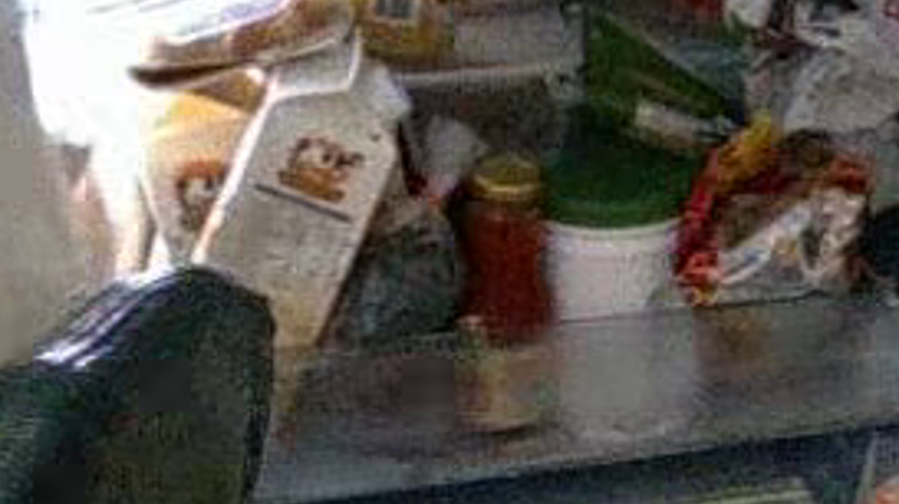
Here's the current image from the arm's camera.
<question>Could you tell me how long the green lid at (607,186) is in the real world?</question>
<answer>7.3 centimetres.</answer>
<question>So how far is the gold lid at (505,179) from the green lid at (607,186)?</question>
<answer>5.8 centimetres.</answer>
